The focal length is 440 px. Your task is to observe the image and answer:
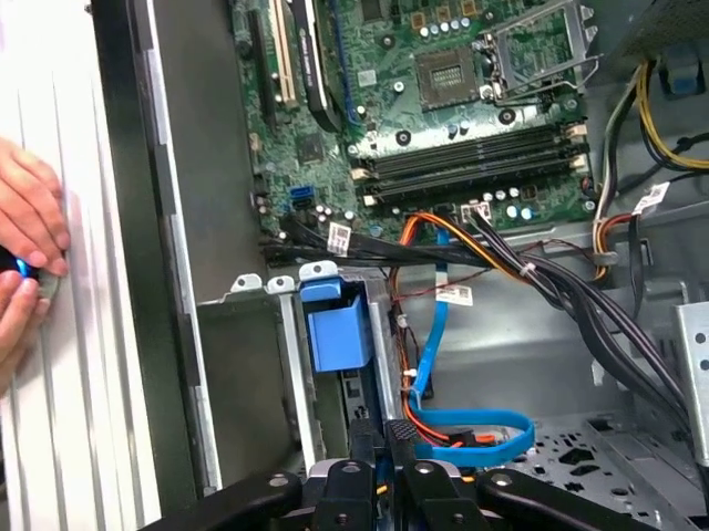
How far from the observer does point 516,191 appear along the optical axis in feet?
0.999

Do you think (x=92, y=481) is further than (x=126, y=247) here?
Yes

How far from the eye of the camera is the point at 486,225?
0.276 metres

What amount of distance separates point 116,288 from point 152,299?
0.793 ft

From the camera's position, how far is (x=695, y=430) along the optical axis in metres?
0.166

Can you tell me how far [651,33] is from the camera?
251 millimetres

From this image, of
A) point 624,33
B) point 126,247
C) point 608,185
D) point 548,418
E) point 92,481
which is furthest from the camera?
point 92,481

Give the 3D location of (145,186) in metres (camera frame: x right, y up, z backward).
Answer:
(-0.091, 0.038, -0.192)

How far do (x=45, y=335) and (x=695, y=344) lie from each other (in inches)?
19.19

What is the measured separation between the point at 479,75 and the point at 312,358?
246 mm

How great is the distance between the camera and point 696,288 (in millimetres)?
206

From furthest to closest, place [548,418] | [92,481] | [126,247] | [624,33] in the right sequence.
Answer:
[92,481] → [548,418] → [624,33] → [126,247]

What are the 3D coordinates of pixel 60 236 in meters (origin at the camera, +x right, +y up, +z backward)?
(-0.267, 0.033, -0.397)

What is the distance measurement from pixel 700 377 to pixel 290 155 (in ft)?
0.947

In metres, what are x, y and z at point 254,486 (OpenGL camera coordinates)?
(-0.023, -0.051, -0.104)

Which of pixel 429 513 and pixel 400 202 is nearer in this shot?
pixel 429 513

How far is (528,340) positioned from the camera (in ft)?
1.085

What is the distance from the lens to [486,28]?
319 millimetres

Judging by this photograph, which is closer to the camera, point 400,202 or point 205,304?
point 205,304

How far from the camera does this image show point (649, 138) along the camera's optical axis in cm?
27.8

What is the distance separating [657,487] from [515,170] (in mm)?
192

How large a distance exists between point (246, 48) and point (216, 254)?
19.3 centimetres

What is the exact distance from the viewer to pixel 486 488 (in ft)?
0.347
